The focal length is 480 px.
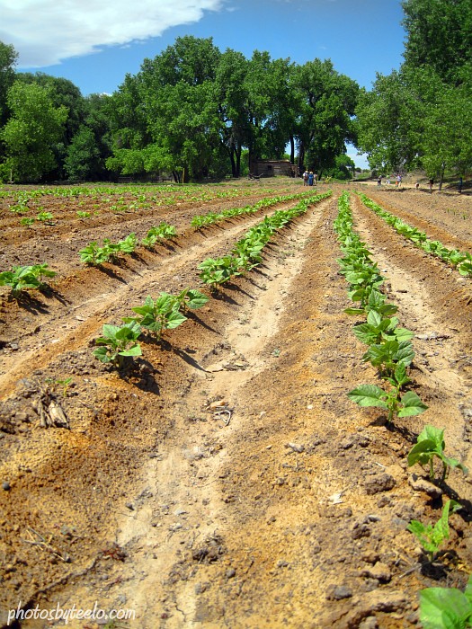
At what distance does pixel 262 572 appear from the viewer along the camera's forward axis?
10.7 ft

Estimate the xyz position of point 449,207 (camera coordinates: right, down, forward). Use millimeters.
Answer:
(12671, -6389, 28719)

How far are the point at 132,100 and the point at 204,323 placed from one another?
222 ft

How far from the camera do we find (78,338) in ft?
21.7

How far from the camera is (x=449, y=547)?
10.00ft

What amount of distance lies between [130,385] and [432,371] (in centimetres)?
385

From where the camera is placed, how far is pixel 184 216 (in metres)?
19.6

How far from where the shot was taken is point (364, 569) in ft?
9.89

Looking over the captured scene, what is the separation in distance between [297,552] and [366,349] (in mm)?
3467

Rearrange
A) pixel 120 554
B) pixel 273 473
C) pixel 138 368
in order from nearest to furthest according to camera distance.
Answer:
pixel 120 554
pixel 273 473
pixel 138 368

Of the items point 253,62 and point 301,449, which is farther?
point 253,62

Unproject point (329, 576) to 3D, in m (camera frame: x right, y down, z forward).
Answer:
(0.59, 1.66, 3.06)

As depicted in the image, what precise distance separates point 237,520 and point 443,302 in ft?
22.4

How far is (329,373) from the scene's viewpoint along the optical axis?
18.9 ft

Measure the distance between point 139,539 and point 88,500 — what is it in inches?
21.4

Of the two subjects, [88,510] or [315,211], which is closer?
[88,510]

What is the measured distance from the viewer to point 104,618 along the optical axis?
3.04m

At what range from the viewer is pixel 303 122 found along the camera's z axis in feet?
234

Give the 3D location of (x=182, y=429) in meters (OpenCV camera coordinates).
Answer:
(-0.57, 1.24, 5.17)

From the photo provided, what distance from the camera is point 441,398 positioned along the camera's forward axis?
5.39 m

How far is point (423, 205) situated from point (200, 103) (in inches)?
1577

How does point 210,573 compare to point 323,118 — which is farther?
point 323,118

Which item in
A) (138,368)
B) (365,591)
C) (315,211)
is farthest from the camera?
(315,211)
